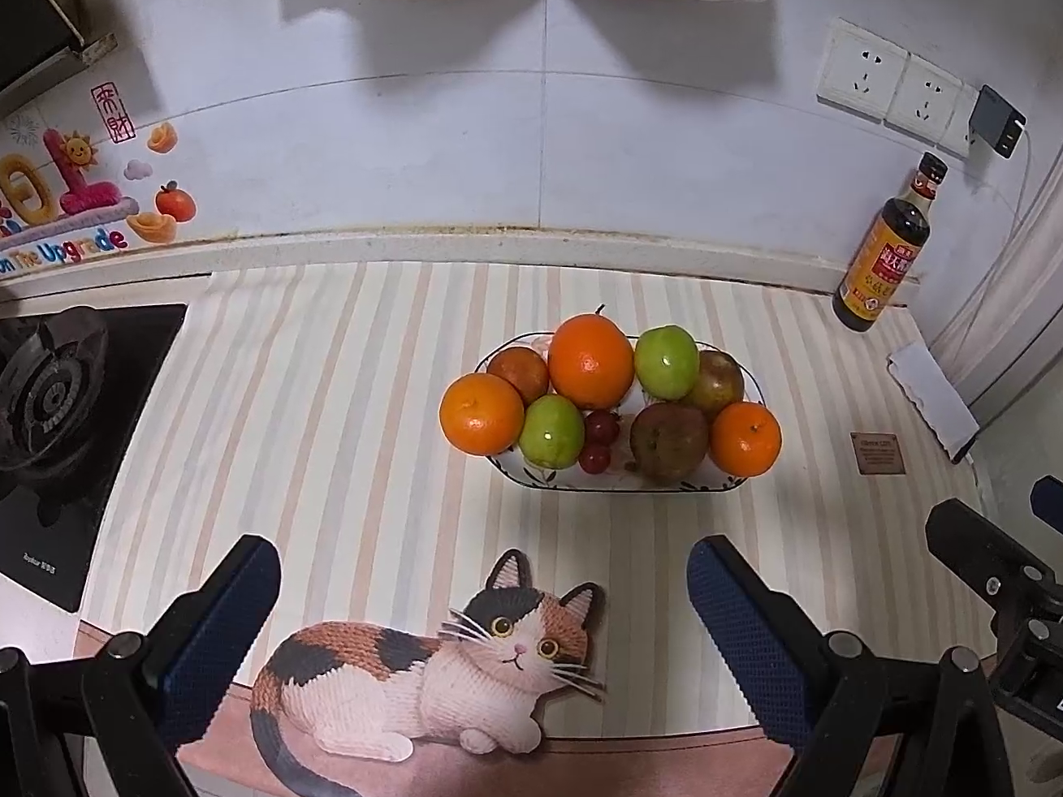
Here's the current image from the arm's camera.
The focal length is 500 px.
If rows were numbered upward starting from the bottom edge, which of the big orange fruit seen at (479, 415) or the sauce bottle seen at (876, 290) would be in a lower-numbered row?
=> the big orange fruit
Would nudging the big orange fruit seen at (479, 415) rightward in the camera's view give it more room from the sauce bottle seen at (876, 290)?
=> no
Suppose a haze effect is added that grows stronger toward the top of the picture; which of the sauce bottle seen at (876, 290) or the big orange fruit seen at (479, 415) looks hazier?
=> the sauce bottle
Poking the big orange fruit seen at (479, 415) so it drifts toward the sauce bottle seen at (876, 290): right or left side, as the camera sees it?
=> left
